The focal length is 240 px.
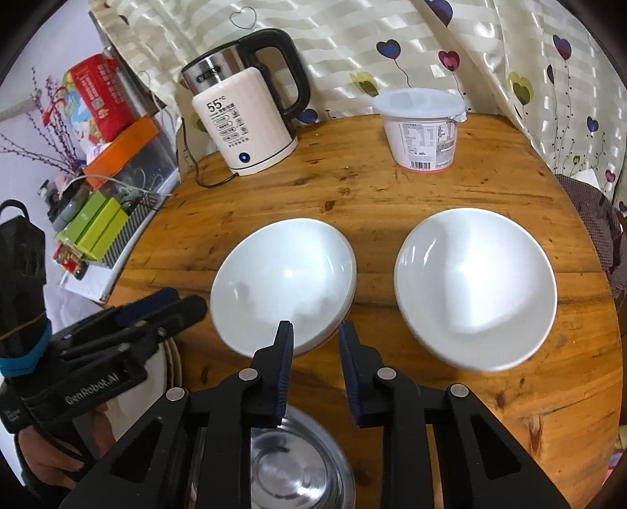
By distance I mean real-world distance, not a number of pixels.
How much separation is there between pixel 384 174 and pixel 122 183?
65.9 cm

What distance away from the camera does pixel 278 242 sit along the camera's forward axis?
0.643 ft

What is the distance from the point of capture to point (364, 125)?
1.284 ft

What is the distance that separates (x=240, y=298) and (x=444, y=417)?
162 mm

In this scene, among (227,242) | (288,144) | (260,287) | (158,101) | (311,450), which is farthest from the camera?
(158,101)

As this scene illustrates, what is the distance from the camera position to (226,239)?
311 mm

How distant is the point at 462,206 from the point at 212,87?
385 mm

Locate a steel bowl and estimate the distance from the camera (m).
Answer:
[298,466], 0.134 m

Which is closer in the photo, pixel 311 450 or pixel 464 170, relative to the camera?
pixel 311 450

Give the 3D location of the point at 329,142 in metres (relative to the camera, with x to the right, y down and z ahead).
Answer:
(0.029, -0.217, 0.384)

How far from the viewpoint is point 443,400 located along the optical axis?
0.209 feet

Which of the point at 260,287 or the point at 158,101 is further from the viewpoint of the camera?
the point at 158,101

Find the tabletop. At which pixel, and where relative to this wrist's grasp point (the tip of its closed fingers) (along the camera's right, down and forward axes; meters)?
[392, 200], offset (0.089, -0.111, 0.128)

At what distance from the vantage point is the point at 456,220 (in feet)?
0.48

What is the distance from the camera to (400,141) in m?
0.25

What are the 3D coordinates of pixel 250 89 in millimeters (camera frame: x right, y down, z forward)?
(-96, -274, 291)

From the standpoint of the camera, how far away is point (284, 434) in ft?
0.48

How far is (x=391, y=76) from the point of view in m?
0.36

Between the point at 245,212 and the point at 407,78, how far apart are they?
0.42 m
